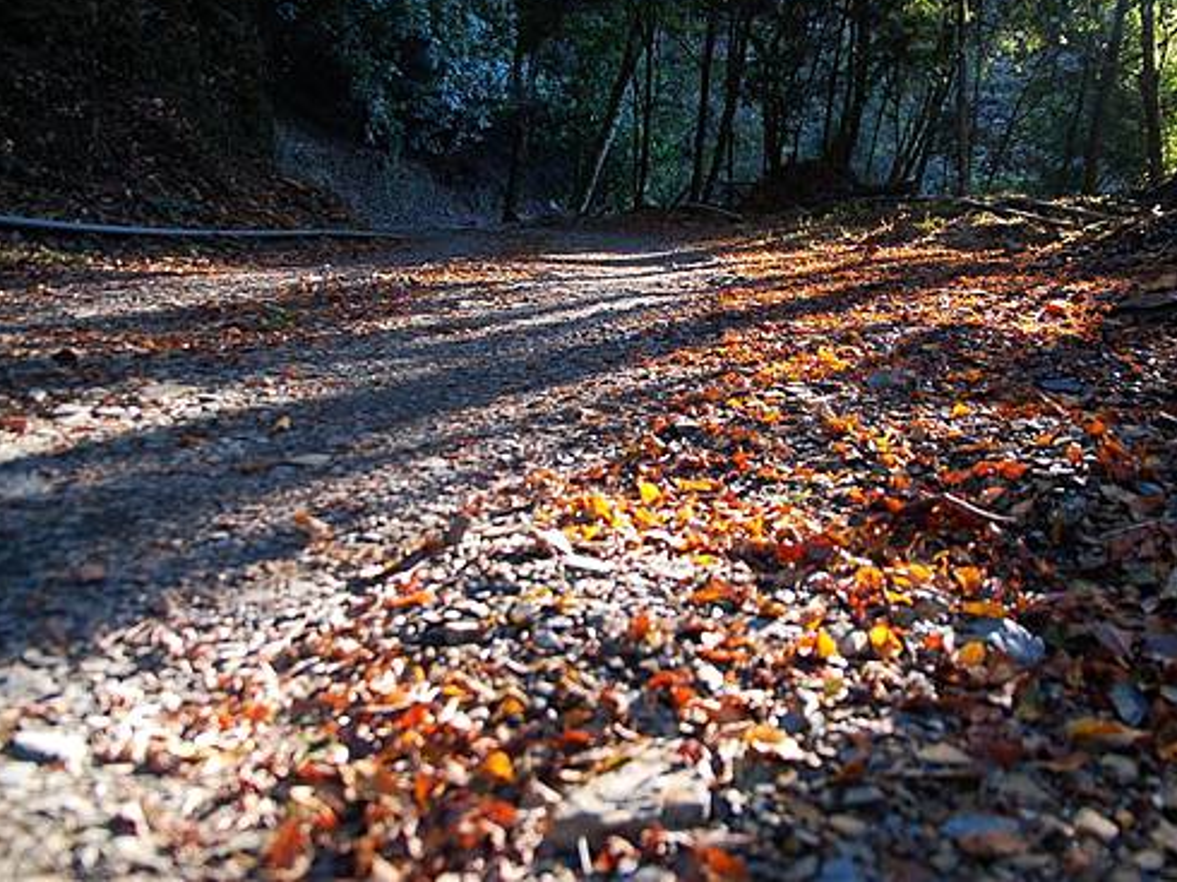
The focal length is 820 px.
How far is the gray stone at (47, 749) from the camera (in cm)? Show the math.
Opposite edges: (7, 745), (86, 749)
Real size ≈ 15.4 cm
Size in the image = √((86 - 7)² + (749 - 745)²) = 79 px
Depth = focal length × real size / size in the image = 820 × 15.4 / 79 = 159.8 cm
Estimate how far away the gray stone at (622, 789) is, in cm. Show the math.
Opposite edges: (556, 805), (714, 779)
Real size ≈ 31.2 cm
Size in the image = √((714 - 556)² + (805 - 779)²) = 160 px
Depth = focal length × real size / size in the image = 820 × 31.2 / 160 = 159.9 cm
